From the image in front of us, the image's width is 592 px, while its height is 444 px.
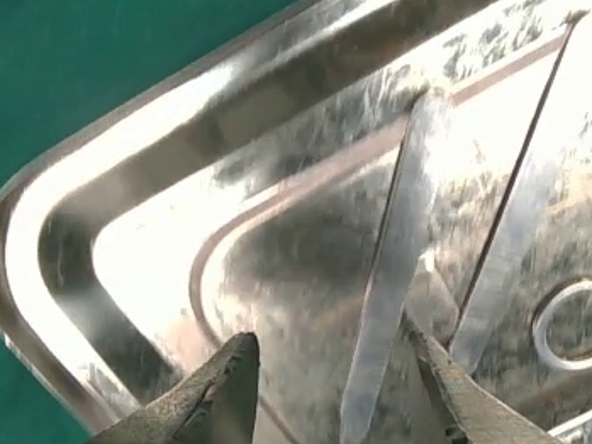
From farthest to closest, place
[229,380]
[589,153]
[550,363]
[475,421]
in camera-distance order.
[550,363] > [589,153] > [229,380] > [475,421]

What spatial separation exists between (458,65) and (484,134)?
18mm

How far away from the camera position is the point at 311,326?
0.580 ft

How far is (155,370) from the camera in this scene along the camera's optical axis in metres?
0.183

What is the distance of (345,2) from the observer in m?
0.144

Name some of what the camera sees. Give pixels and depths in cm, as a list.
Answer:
- tray (38,329): 17.7 cm

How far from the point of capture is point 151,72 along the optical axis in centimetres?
15.1

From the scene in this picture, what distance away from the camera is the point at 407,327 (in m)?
0.176

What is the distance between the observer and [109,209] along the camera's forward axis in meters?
0.165

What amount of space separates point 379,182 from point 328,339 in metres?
0.047

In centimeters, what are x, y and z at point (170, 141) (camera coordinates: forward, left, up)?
(15.8, 2.9, 1.9)

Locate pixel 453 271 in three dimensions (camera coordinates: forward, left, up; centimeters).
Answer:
(16.9, -4.1, -1.3)

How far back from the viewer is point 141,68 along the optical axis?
0.151 metres

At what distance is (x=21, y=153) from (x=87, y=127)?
0.017 m

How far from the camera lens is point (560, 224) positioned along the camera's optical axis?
0.535 ft

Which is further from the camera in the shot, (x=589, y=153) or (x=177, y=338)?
(x=177, y=338)

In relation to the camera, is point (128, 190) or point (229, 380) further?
point (128, 190)

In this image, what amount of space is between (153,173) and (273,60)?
4.0cm
